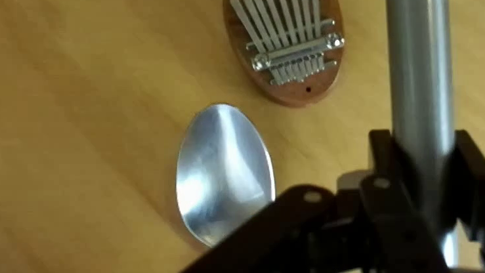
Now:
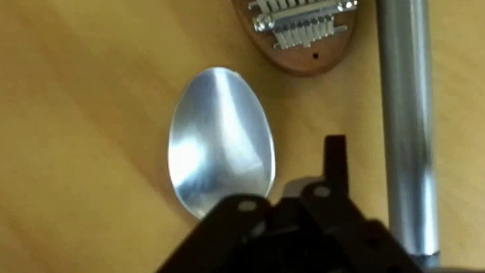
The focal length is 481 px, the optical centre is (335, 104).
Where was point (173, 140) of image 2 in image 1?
[181, 173]
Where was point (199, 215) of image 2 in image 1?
[207, 240]
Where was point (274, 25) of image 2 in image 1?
[270, 64]
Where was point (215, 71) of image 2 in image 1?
[218, 107]
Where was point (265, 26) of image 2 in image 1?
[262, 65]
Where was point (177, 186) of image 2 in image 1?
[185, 216]
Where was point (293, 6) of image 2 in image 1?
[286, 46]
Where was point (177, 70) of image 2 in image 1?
[180, 106]
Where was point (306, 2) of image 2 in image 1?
[298, 42]
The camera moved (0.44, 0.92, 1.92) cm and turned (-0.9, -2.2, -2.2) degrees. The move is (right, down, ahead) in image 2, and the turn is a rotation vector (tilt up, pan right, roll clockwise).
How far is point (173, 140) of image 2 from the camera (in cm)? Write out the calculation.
In image 1: (181, 173)
Lens distortion: small
Corrected for the turn = (181, 173) rotated by (0.9, 2.2, 2.2) degrees = (199, 159)
Shift in x = 199 − 173 = 26 px
Pixels from centre = 199 − 335 = -136 px
Depth = (focal length × move right − pixels from centre × move ahead) ÷ shift = (481 × 0.44 − (-136) × 1.92) ÷ 26 = (211.64 − (-261.12)) ÷ 26 = 472.76 ÷ 26 = 18.2 cm
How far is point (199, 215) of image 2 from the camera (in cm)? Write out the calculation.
In image 1: (207, 240)
Lens distortion: small
Corrected for the turn = (207, 240) rotated by (0.9, 2.2, 2.2) degrees = (222, 226)
Shift in x = 222 − 199 = 23 px
Pixels from centre = 222 − 335 = -113 px
Depth = (focal length × move right − pixels from centre × move ahead) ÷ shift = (481 × 0.44 − (-113) × 1.92) ÷ 23 = (211.64 − (-216.96)) ÷ 23 = 428.6 ÷ 23 = 18.6 cm
